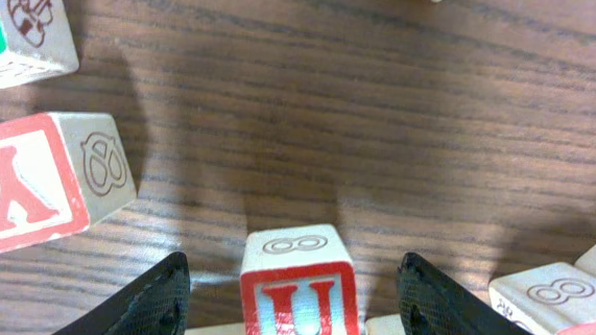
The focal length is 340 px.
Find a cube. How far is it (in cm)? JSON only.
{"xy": [43, 178], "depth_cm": 8.2}
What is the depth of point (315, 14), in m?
0.11
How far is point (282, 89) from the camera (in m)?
0.11
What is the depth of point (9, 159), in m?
0.08
